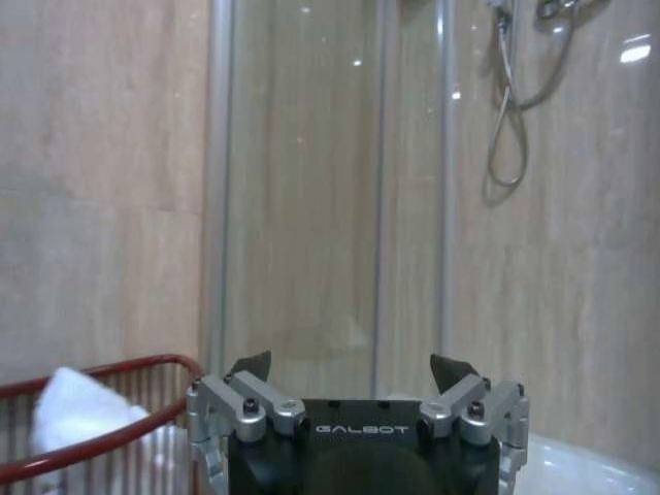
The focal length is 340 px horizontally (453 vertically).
Question: Depth reading at point column 37, row 263, in cm? Tell me briefly.
Answer: 48.8 cm.

Question: Please estimate how far point column 323, row 264 lies from point column 17, row 71. Give it in cm. Tell me briefly.
Answer: Estimated: 48.3 cm.

Question: Checking: how far is point column 224, row 360 from my camera right now, in cm? Tell me briefly.
Answer: 67.1 cm or so.

Question: Is point column 73, row 250 or is point column 516, row 177 the farther one from the camera? Answer in a sentence.
Answer: Point column 516, row 177 is more distant.

